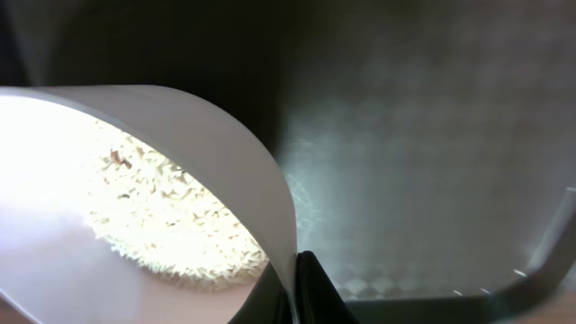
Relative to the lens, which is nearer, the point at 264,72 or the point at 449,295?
the point at 264,72

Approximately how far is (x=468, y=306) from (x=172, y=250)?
0.196 m

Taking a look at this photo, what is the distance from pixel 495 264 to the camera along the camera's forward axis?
0.190 m

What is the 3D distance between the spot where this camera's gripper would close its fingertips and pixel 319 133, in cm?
6.8

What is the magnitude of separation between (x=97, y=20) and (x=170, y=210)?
0.275 ft

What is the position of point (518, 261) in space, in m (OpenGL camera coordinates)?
(0.150, -0.065, -0.190)

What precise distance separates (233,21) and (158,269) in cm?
12.3

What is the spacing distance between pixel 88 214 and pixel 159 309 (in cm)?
5.6

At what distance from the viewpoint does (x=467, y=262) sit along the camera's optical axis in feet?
0.616

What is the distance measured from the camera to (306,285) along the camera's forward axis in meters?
0.070

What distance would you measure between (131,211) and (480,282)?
0.720ft

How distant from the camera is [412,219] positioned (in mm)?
169

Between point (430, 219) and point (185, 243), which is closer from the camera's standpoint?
point (185, 243)

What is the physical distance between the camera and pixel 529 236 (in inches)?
7.14

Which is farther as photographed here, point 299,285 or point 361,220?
point 361,220

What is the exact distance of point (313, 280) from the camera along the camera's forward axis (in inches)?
2.88

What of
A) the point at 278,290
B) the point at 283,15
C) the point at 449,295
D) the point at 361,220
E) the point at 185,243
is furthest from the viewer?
the point at 449,295

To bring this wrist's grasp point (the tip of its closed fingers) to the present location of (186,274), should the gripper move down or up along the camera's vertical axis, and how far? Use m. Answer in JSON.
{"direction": "down", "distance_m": 0.022}

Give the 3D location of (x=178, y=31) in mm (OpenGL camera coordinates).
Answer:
(-46, 54, -118)

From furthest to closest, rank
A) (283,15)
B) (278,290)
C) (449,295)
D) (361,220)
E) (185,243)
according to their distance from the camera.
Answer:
(449,295), (361,220), (185,243), (283,15), (278,290)

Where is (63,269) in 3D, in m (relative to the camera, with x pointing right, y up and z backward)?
(-0.101, -0.047, -0.128)

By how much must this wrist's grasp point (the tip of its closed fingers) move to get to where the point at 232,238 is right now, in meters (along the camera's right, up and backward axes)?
(-0.026, -0.002, -0.042)

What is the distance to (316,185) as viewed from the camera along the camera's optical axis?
0.155 meters

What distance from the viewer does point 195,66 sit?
12.5cm

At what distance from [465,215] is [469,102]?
70 millimetres

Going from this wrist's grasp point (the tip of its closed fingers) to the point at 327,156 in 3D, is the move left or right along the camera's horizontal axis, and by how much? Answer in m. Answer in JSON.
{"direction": "right", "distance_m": 0.019}

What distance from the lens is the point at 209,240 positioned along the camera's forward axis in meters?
0.140
